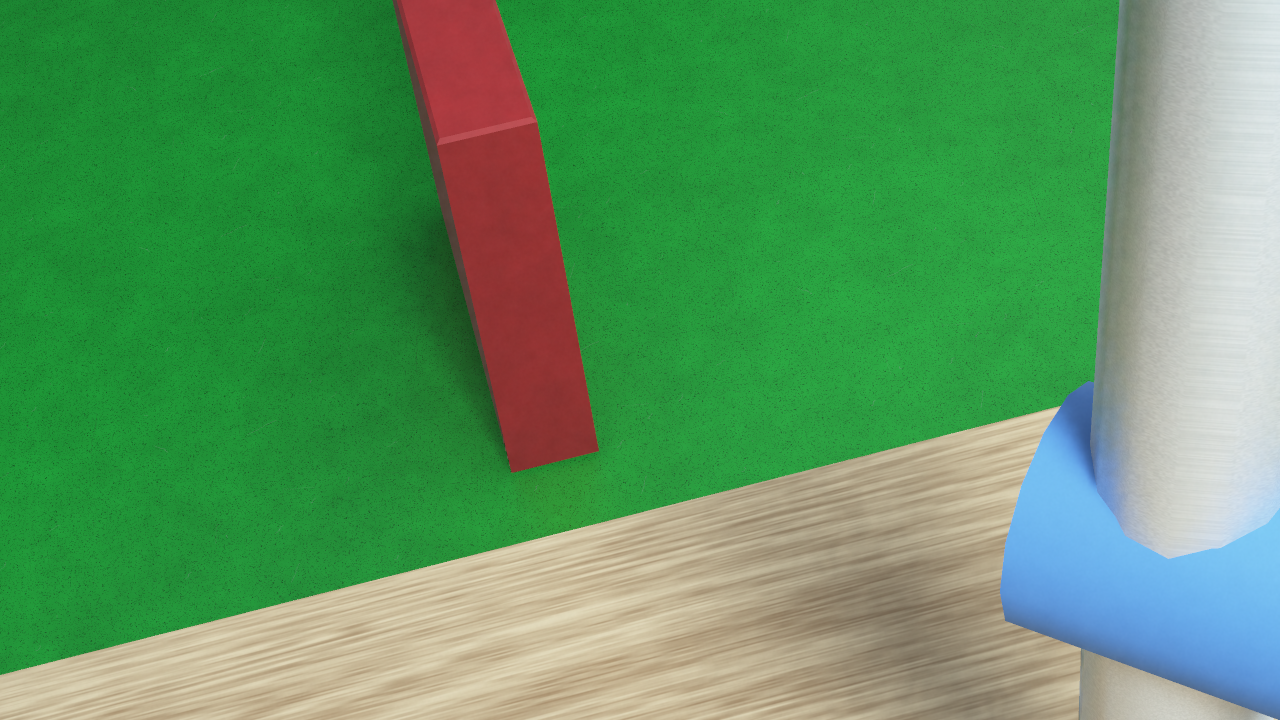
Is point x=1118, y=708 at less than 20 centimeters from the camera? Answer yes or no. No.
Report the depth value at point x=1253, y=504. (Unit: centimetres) 43.6 centimeters.
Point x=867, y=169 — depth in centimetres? 238.8 centimeters.
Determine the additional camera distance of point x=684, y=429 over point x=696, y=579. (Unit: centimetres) 137.6 centimeters.
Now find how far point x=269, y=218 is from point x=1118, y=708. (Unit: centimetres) 205.7 centimeters.
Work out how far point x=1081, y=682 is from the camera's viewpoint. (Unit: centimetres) 51.0 centimeters.
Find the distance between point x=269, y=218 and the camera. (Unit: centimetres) 245.6 centimeters.
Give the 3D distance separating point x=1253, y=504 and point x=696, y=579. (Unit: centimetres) 32.1 centimeters.
